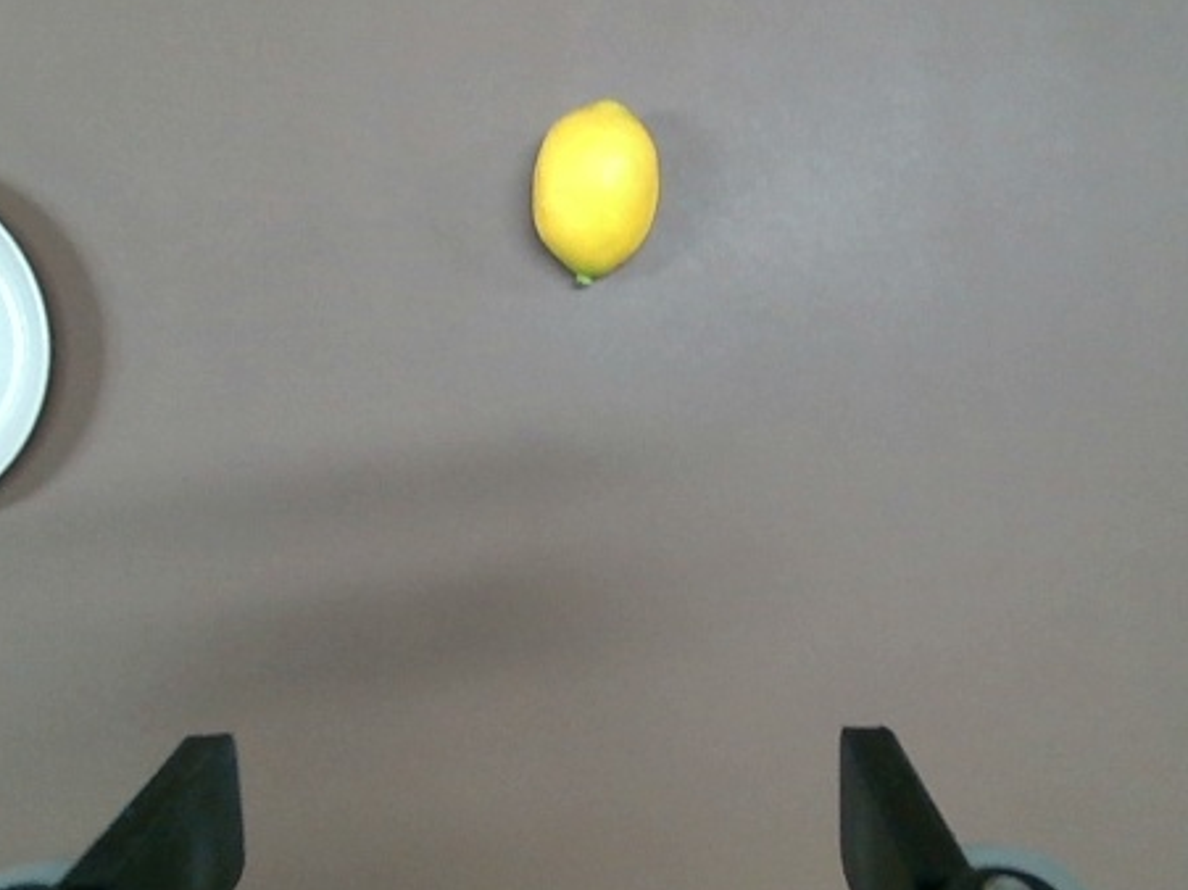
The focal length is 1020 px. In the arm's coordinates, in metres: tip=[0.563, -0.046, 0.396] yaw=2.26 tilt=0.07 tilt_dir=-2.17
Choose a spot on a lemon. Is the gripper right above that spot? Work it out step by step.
Lemon: at (594, 172)
Where the gripper would land: (598, 448)
Gap right in the picture ≈ 0.001 m
Gap up in the picture ≈ 0.143 m
Picture right, in the arm's axes = (cos(yaw), sin(yaw)) = (cos(2.26), sin(2.26)) = (-0.636, 0.772)
Picture up, in the arm's axes = (-sin(yaw), cos(yaw)) = (-0.772, -0.636)
Move = gap right × picture right + gap up × picture up = 0.001 × (-0.636, 0.772) + 0.143 × (-0.772, -0.636) = (-0.111, -0.090) m
Target = tip + move = (0.563, -0.046) + (-0.111, -0.090) = (0.452, -0.136) m
Distance to move = √((-0.111)² + (-0.090)²) = 0.143 m
Lined up (within 0.02 m)? 0.143 ≥ 0.02, so no
